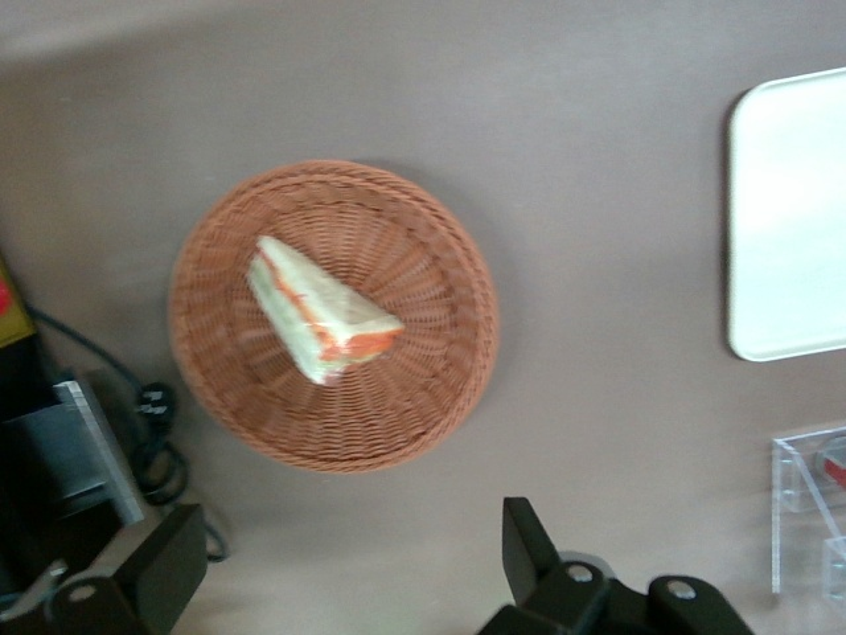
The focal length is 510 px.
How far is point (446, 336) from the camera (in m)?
0.497
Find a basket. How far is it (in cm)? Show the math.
Pixel: (365, 224)
Edge pixels: (219, 202), (449, 432)
Span in the image = √((449 - 219)² + (432 - 202)²) = 325 px
Actual span ≈ 28.7 cm
Distance from the camera = focal length · actual span / span in the image = 510 · 28.7 / 325 = 45.0 cm
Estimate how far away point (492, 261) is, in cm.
49.4
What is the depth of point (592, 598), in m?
0.100
